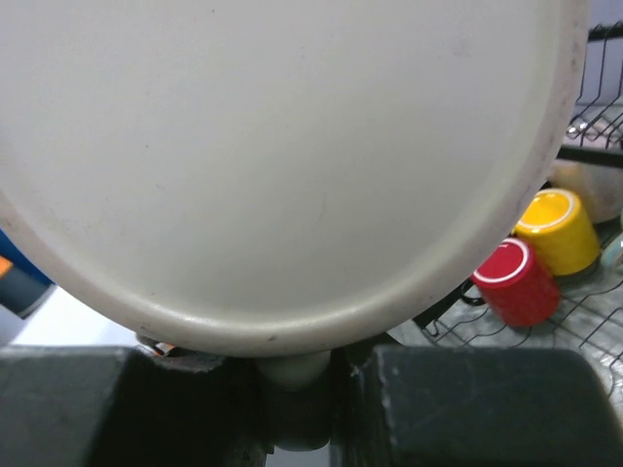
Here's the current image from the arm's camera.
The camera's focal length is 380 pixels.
What's the distance to the red cup at pixel (516, 280) from the camera position?
(a) 26.0 cm (b) 45.2 cm
Answer: (b) 45.2 cm
So how far away from us is point (484, 277) in this picture?
(a) 47.8 cm (b) 25.2 cm
Answer: (a) 47.8 cm
For this image, determine the depth of point (589, 246).
(a) 93.5 cm (b) 48.3 cm (c) 25.0 cm
Answer: (b) 48.3 cm
